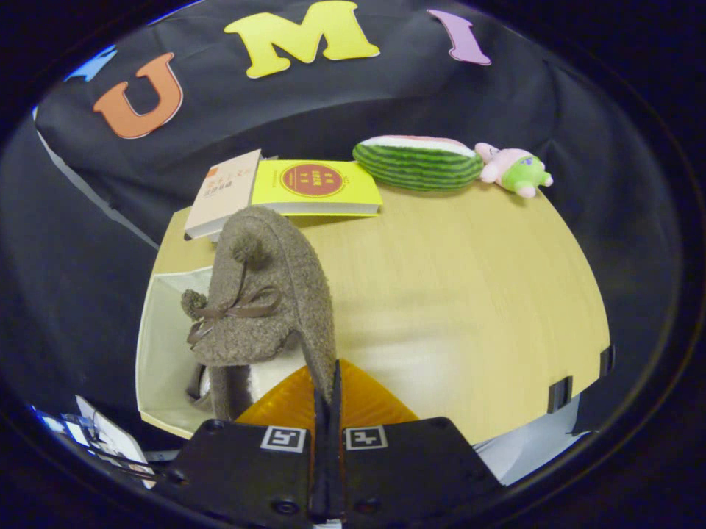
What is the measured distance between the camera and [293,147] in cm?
60.6

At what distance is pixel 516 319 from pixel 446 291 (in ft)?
0.52

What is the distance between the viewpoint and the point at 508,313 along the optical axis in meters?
0.35

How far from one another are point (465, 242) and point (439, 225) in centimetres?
7.4

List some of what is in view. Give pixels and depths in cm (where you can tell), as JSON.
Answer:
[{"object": "box", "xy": [160, 353], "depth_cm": 27.0}, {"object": "watermelon slice plush", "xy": [418, 164], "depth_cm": 43.2}, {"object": "fuzzy brown shoe", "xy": [274, 294]}, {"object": "tabletop", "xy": [473, 294], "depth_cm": 38.5}]

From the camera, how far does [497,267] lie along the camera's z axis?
41.1 cm

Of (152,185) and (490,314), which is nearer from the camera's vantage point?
(490,314)

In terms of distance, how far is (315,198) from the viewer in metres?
0.45

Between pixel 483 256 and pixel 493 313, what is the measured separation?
0.447 feet

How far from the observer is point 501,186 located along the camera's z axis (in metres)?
0.53

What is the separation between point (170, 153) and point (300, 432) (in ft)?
2.76

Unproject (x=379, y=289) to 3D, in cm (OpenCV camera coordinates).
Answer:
(4.8, 5.1, 41.5)

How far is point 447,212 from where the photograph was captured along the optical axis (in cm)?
50.6

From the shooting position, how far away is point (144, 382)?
20.8 cm

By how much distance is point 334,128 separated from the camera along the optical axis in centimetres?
57.1

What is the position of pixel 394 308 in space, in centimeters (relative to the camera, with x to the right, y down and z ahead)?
(7.1, 8.5, 39.0)

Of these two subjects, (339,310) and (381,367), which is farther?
(339,310)

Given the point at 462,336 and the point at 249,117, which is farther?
the point at 249,117
